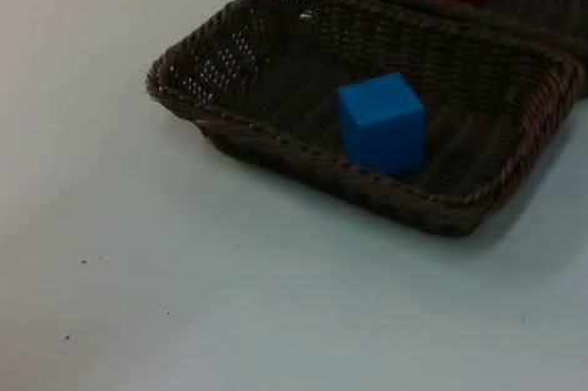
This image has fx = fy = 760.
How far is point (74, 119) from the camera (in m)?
0.649
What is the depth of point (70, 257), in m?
0.543
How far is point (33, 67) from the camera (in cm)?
70.5
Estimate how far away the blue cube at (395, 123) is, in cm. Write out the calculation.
Physical size: about 6.5 cm
Edge pixels: (341, 134), (426, 117)
Size in pixels = sqrt((426 - 341)^2 + (134 - 117)^2) = 87 px
Distance = focal length * physical size / size in pixels = 760 * 6.5 / 87 = 56.8 cm
